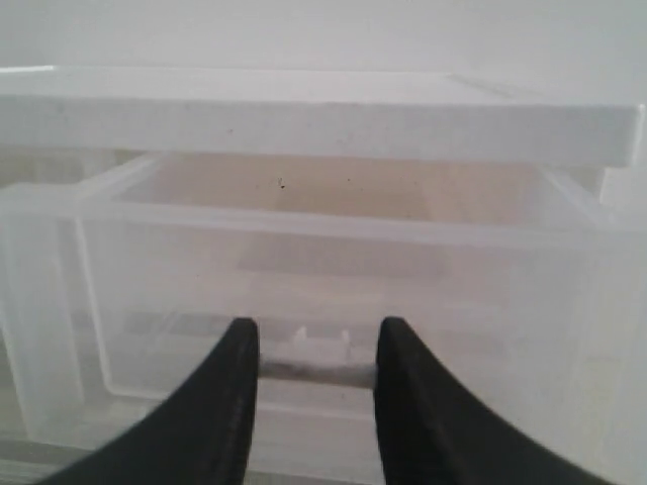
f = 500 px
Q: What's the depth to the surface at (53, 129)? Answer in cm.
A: 16.8
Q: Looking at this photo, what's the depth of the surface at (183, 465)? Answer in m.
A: 0.062
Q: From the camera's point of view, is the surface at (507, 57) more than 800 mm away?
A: No
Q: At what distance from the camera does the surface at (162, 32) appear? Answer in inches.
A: 15.8
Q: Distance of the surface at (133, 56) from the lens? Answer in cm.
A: 41.0
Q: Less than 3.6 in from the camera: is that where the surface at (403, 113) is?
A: No
